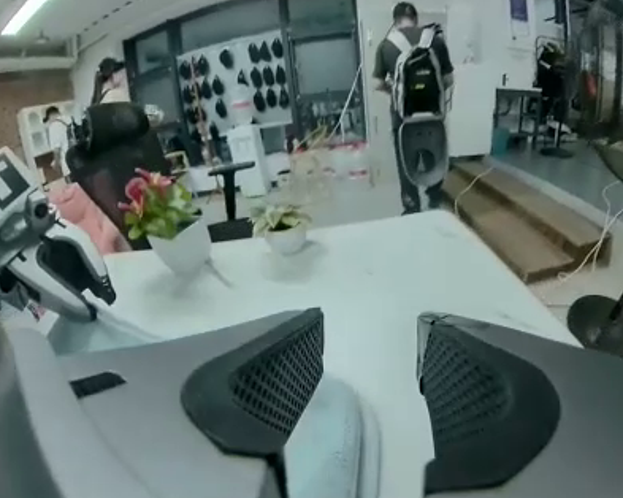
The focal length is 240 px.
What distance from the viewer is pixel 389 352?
203mm

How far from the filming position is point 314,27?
222.5cm

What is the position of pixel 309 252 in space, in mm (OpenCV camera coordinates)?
(-3, 6, 357)

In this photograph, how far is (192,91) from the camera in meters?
2.881

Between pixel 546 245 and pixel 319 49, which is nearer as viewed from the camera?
pixel 546 245

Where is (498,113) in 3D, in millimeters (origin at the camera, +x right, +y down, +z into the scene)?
(2198, -1569, 1983)

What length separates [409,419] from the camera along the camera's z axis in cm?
15.4

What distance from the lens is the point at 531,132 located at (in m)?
2.020

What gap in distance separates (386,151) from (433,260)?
236.8cm

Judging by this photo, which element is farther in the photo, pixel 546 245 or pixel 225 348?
pixel 546 245

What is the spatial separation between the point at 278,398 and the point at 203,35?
4012 mm

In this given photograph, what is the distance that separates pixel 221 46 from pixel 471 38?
10.577 ft

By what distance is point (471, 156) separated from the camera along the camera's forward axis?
212.2 cm

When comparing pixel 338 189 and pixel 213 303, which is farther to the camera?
pixel 338 189

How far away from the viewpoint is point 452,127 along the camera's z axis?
1.970 metres

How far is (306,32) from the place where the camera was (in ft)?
7.463

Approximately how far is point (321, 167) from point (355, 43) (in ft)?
5.461

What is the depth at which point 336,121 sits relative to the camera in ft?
9.175

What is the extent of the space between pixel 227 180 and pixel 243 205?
1.639m

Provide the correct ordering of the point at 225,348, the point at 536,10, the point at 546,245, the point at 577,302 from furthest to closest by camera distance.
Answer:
the point at 536,10, the point at 546,245, the point at 577,302, the point at 225,348

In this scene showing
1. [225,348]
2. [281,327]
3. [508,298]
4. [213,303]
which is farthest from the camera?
[213,303]

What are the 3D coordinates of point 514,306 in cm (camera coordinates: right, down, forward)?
(19.9, 7.0, 19.2)

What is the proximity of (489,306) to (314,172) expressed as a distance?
2.617 m
